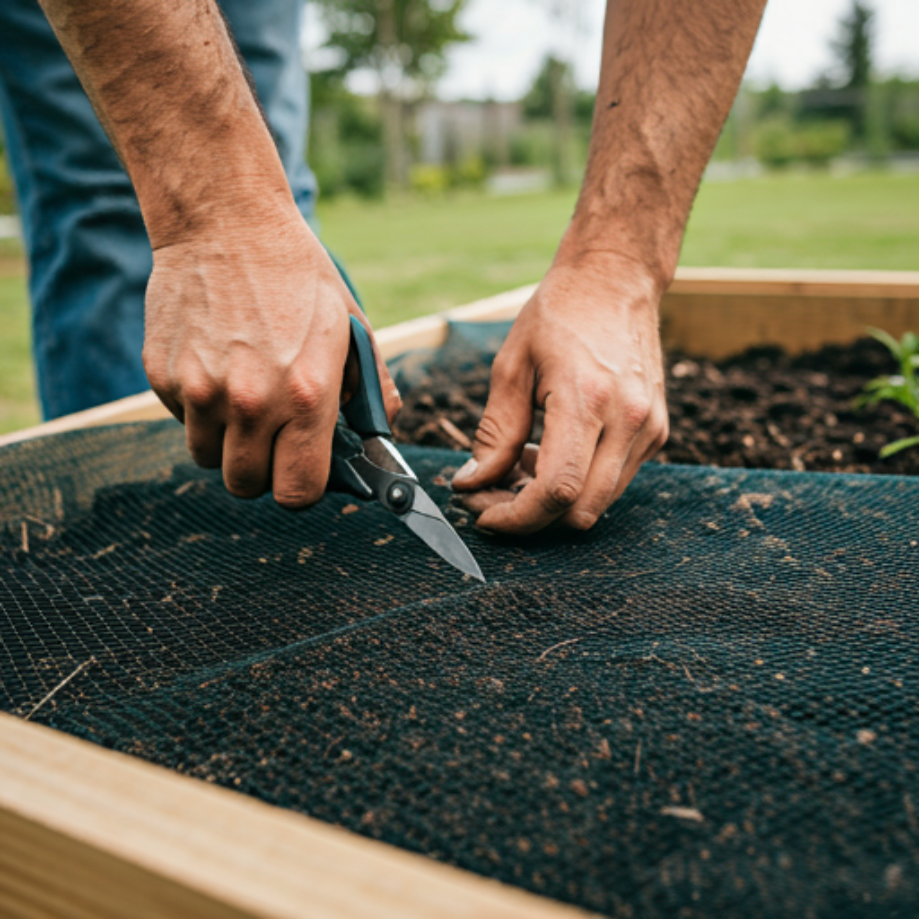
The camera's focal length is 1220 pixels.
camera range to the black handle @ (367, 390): 64.9 centimeters
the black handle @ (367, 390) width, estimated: 1.8 centimeters
